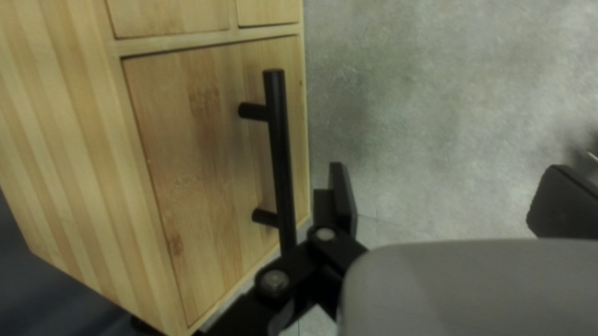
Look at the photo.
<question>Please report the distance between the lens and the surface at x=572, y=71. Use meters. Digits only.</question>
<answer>0.187</answer>
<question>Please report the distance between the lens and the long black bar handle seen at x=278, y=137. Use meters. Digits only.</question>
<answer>0.198</answer>
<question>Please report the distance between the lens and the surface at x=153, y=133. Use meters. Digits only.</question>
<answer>0.156</answer>
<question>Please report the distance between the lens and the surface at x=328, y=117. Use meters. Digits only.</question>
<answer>0.277</answer>
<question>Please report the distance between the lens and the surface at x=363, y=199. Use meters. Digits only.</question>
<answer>0.289</answer>
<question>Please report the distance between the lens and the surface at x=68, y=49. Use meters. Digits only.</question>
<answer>0.143</answer>
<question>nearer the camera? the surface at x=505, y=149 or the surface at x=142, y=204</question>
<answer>surface at x=142, y=204</answer>
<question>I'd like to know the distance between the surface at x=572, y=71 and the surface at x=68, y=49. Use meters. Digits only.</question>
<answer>0.254</answer>
